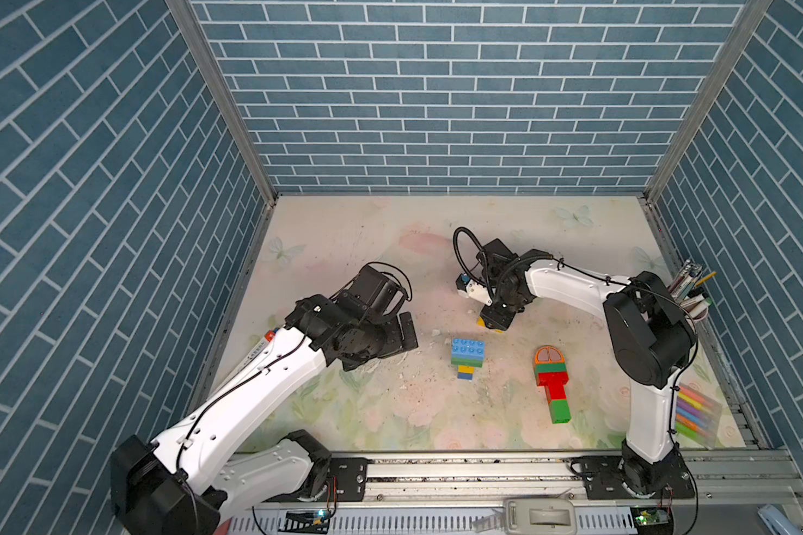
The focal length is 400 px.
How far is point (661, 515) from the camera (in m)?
0.733
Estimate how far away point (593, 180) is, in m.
1.240
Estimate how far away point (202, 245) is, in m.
0.928
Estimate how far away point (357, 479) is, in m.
0.751
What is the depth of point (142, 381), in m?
0.744
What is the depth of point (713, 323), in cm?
100.9
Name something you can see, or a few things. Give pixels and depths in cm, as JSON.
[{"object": "small red lego brick", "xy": [558, 389], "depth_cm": 84.5}, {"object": "long red lego brick", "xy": [545, 378], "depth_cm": 86.0}, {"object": "orange round lego piece", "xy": [545, 354], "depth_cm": 88.6}, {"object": "long green lego brick", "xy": [540, 369], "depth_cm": 89.4}, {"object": "small green lego brick", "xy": [560, 410], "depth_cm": 82.1}, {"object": "white slotted cable duct", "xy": [460, 521], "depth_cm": 71.7}]
